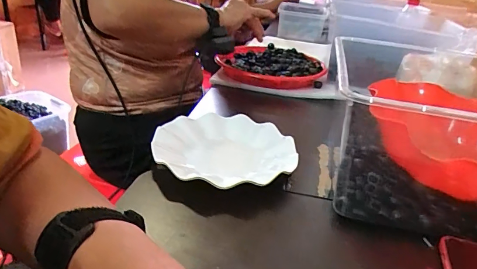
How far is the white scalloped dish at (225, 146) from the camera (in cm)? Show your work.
Edges: (151, 147), (298, 156)
Actual span ≈ 19.1 cm
Span in the image = √((298 - 151)² + (156 - 147)²) = 147 px
Focal length ≈ 380 px
Depth = focal length × actual span / span in the image = 380 × 19.1 / 147 = 49.4 cm
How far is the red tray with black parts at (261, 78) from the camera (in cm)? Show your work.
Edges: (215, 56), (325, 75)
Actual span ≈ 23.6 cm
Span in the image = √((325 - 215)² + (75 - 56)²) = 112 px
Depth = focal length × actual span / span in the image = 380 × 23.6 / 112 = 80.1 cm
